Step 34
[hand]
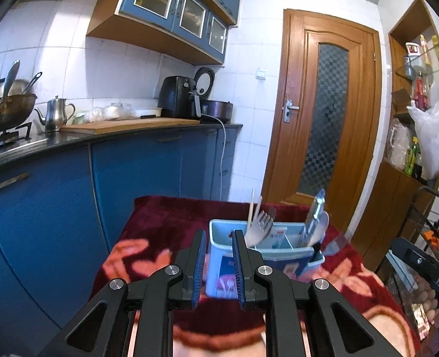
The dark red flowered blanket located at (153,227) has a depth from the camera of 15 inches.
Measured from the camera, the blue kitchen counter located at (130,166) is 24 inches away.
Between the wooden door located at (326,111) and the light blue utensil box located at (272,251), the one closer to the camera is the light blue utensil box.
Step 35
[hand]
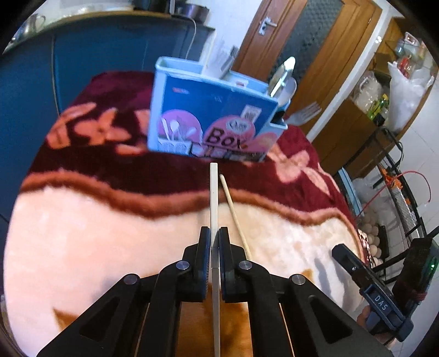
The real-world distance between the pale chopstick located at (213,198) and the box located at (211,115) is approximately 4 inches.
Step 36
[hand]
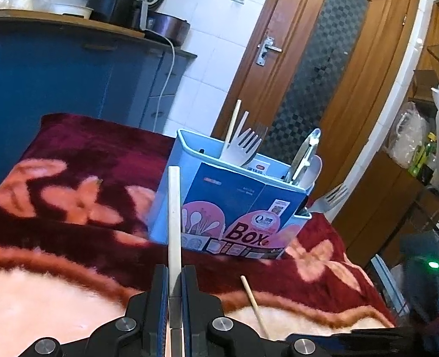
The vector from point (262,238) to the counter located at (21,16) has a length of 22 inches.
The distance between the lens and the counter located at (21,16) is 13 inches.
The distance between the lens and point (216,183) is 9 inches.
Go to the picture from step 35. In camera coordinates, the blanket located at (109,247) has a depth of 5 inches.
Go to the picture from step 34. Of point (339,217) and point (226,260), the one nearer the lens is point (226,260).
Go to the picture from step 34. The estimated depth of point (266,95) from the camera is 53 inches.
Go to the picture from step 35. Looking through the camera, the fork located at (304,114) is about 8 inches away.
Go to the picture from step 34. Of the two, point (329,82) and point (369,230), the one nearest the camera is point (369,230).
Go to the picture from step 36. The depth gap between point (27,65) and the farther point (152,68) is 25 inches.
